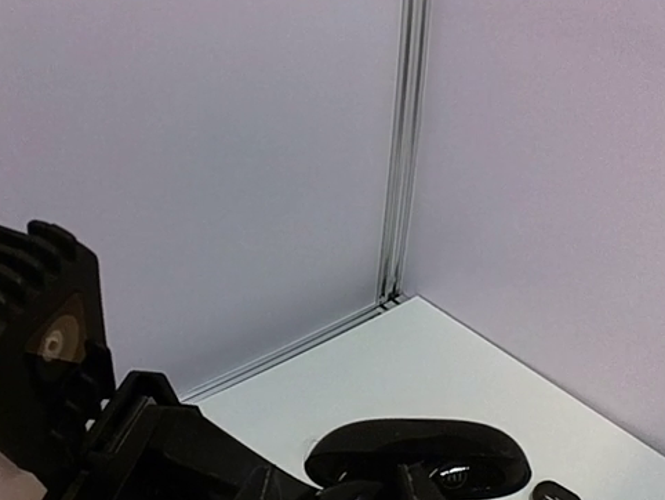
Prompt: How far does the camera sit from point (558, 318)?
a: 118cm b: 62cm
Response: b

Prompt: How far off is point (558, 318) from point (378, 495)?
a: 61cm b: 100cm
Response: a

Prompt: depth from camera for point (518, 256)
a: 38cm b: 181cm c: 64cm d: 108cm
Response: c

Prompt: From where the camera sits, does point (247, 140) lie nearer than point (331, 491)?
a: Yes b: No
Response: b

Prompt: How much distance lies between point (331, 491) and point (518, 256), point to point?
a: 32cm b: 114cm c: 17cm d: 61cm
Response: d

Prompt: When you look at this photo, can you tell me which of the two, point (378, 495) or point (330, 82), is positioned farther away from the camera that took it?
a: point (378, 495) b: point (330, 82)
Response: b

Prompt: In this picture, how far from the camera is point (591, 78)?
a: 48cm b: 28cm
Response: a

Prompt: how far between point (247, 140) and point (591, 78)
a: 110cm b: 69cm c: 43cm d: 27cm
Response: c

